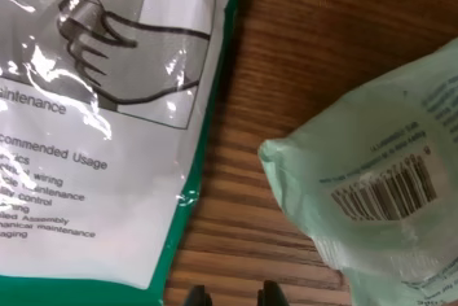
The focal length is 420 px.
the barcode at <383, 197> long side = 0.9 inches
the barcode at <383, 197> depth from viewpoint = 4.0 inches
